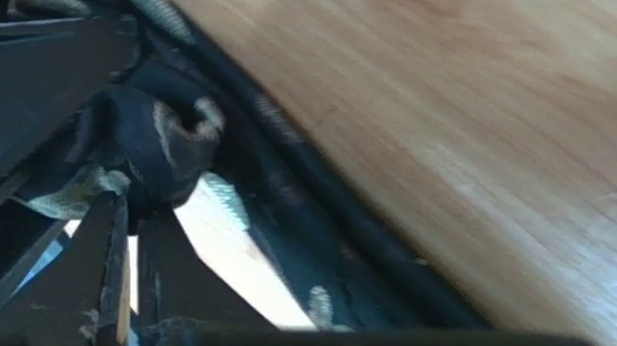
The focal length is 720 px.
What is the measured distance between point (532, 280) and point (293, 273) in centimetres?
5.1

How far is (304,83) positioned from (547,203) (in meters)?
0.042

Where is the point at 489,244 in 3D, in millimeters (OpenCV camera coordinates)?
(26, 10, 116)

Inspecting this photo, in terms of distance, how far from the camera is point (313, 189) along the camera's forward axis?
0.452ft

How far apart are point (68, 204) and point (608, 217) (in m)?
0.097

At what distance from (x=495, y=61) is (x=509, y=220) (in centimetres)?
2.6

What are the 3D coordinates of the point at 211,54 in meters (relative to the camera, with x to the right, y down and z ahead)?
(-0.019, -0.023, 0.138)

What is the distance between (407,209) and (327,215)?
0.019 m

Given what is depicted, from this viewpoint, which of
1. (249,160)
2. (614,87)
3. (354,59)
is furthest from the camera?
(249,160)

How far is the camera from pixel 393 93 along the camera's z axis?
0.110 meters

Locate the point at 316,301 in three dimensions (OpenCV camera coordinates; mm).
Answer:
(1, 25, 149)

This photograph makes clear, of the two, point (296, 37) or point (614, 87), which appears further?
point (296, 37)

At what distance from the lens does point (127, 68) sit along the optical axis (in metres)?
0.140

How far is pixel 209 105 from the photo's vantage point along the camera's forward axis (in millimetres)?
142

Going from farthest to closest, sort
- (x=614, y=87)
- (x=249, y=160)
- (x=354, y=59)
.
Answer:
(x=249, y=160), (x=354, y=59), (x=614, y=87)

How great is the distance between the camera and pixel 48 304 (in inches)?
3.29

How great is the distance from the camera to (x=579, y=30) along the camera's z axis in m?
0.083

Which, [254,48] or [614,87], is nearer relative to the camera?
[614,87]

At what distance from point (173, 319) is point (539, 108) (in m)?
0.050

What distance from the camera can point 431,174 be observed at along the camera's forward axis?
116mm

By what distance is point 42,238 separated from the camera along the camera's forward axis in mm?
150

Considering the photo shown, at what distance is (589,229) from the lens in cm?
10.0
